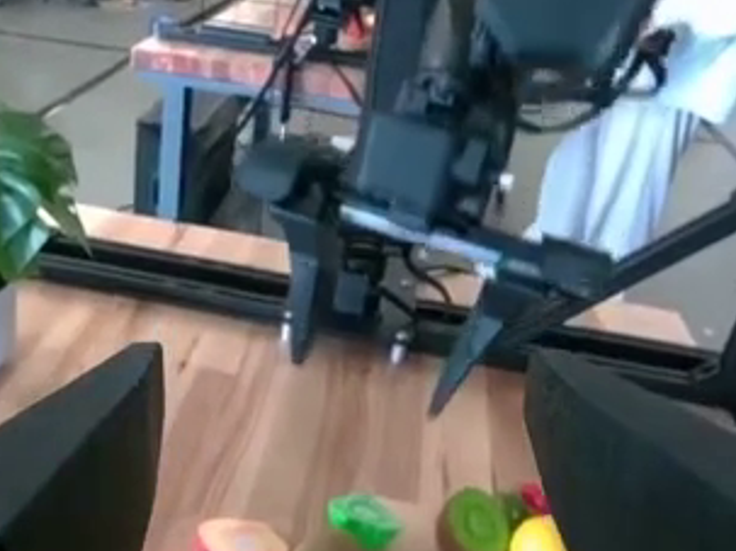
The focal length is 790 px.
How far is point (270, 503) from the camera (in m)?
0.568
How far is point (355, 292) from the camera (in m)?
0.756
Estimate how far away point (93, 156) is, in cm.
360.9
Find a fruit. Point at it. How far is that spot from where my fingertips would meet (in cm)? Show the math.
Where the fingertips would meet: pixel (347, 396), depth: about 11.0 cm
Fruit: pixel (472, 520), depth: about 52.7 cm
Forward = object depth - fingertip depth = 52.7 - 11.0 = 41.7 cm
Right of the fingertips: about 12.3 cm
Down from the fingertips: about 15.7 cm
Distance = sqrt(forward^2 + right^2 + down^2) = sqrt(41.7^2 + 12.3^2 + 15.7^2) = 46.2 cm
